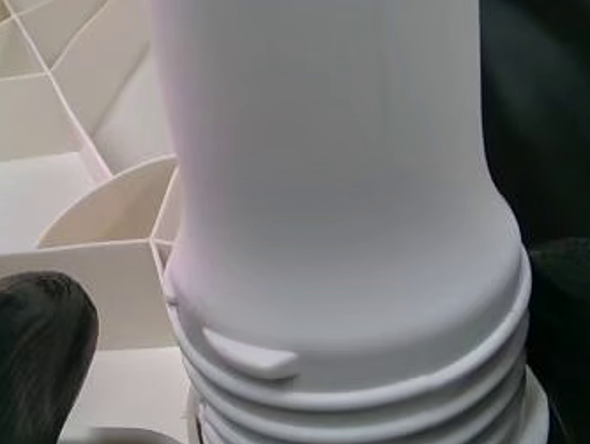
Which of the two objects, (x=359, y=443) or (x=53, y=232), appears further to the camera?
(x=53, y=232)

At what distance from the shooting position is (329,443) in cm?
7.7

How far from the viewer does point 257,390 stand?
3.09 inches

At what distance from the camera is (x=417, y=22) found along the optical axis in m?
0.07

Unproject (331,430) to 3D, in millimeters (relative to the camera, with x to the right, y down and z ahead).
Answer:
(4, 22, 77)

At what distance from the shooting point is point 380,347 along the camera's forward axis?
7.4 cm

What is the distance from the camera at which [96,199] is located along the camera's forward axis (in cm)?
15.9

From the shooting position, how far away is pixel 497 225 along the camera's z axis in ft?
0.26

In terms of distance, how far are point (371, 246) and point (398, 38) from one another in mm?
20

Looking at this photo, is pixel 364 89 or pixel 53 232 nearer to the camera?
pixel 364 89

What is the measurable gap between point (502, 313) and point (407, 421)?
16 millimetres

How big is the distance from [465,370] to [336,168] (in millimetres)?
26

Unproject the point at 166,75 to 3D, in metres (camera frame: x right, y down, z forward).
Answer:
(-0.013, -0.015, 0.073)

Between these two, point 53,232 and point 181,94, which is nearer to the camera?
point 181,94

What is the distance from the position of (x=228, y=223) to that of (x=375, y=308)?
0.02 meters

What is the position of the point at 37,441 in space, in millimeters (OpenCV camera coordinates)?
(-29, 24, 77)

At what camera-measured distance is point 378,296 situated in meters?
0.07

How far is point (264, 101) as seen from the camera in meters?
0.07

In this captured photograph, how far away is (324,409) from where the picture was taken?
2.99 inches

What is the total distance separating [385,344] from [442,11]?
0.107ft
